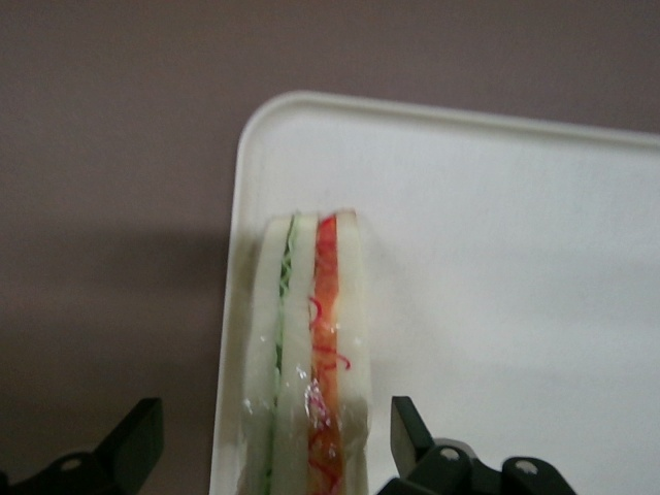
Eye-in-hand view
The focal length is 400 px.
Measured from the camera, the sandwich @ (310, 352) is 165 millimeters away.
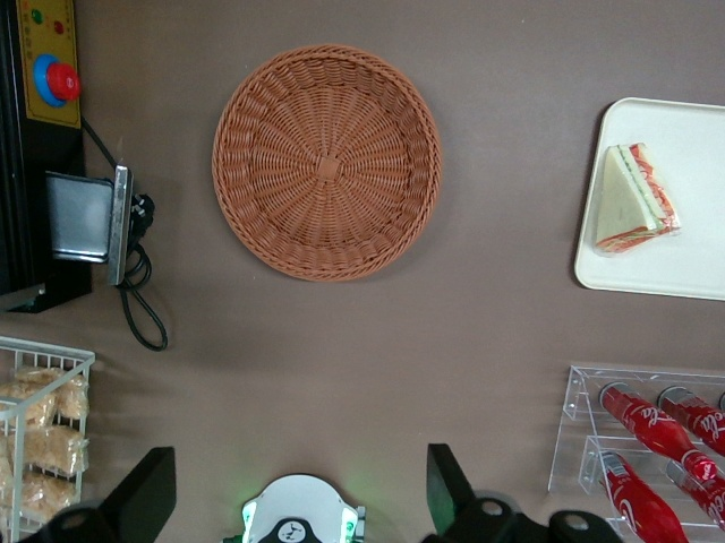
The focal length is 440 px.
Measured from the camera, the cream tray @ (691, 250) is 636 millimeters away.
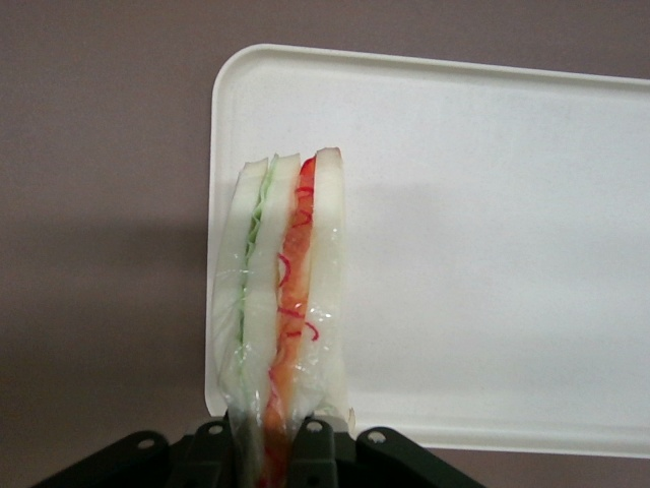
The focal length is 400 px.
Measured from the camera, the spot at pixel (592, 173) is 270 millimeters away.
